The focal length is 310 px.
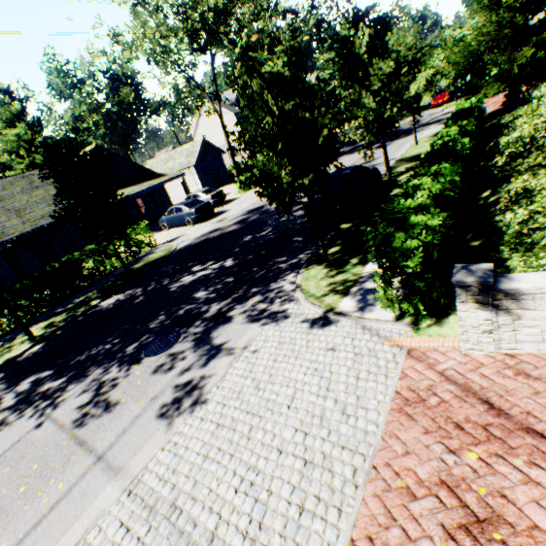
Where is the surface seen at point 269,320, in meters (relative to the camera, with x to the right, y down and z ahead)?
(-0.10, 1.16, 7.68)

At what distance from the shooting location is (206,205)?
21050 millimetres

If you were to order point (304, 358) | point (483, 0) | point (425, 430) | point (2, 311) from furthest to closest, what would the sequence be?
point (483, 0)
point (2, 311)
point (304, 358)
point (425, 430)

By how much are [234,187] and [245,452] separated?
30997 millimetres

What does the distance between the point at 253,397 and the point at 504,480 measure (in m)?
3.51

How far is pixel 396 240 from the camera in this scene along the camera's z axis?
17.5ft

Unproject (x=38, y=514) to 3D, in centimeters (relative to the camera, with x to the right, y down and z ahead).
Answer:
(-373, 382, 477)

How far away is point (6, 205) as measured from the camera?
74.6ft

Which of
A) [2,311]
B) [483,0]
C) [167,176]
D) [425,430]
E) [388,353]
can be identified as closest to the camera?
[425,430]

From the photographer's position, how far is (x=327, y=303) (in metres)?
7.37

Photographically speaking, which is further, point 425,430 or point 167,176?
point 167,176

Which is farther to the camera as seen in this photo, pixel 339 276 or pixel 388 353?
pixel 339 276

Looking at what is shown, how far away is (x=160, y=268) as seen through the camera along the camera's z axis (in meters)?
14.8

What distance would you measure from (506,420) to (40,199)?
30.6 metres

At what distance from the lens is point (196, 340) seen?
7896 mm

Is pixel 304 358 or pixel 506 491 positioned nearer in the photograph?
pixel 506 491

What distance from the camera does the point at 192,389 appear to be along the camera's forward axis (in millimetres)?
6274

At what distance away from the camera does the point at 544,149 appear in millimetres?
8847

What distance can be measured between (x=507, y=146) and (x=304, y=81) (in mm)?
8960

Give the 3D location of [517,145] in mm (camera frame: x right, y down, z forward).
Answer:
(8185, -4303, 10851)

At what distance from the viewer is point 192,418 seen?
18.2ft

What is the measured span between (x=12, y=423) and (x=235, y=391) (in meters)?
5.94

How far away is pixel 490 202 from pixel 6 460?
13.0 meters
